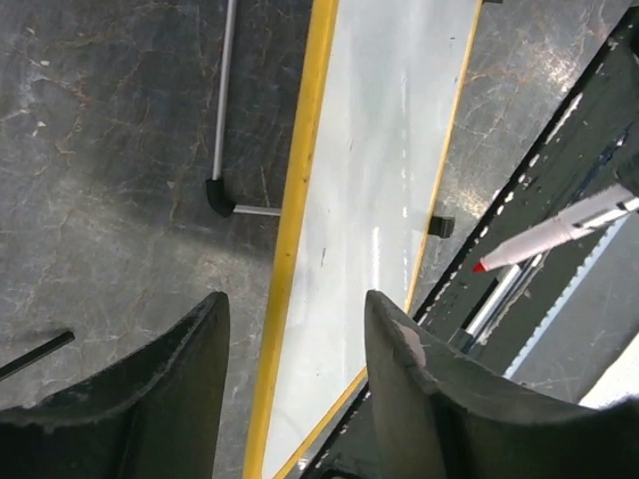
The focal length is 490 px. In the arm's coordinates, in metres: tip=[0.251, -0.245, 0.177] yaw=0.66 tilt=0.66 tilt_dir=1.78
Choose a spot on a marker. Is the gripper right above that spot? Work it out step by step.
Marker: pixel (590, 214)
Where the gripper would land: (290, 295)
Gap right in the image ≈ 0.088 m
Gap up in the image ≈ 0.024 m
Image right, in the arm's axes = (cos(yaw), sin(yaw)) = (cos(0.66), sin(0.66)) = (0.790, 0.613)
Image up, in the arm's axes = (-sin(yaw), cos(yaw)) = (-0.613, 0.790)
Move = gap right · image right + gap up · image up = 0.088 · (0.790, 0.613) + 0.024 · (-0.613, 0.790) = (0.055, 0.073) m
Target = tip + move = (0.251, -0.245) + (0.055, 0.073) = (0.306, -0.172) m
Length of the move = √(0.055² + 0.073²) = 0.091 m
Lined up (within 0.02 m)? 0.091 ≥ 0.02, so no
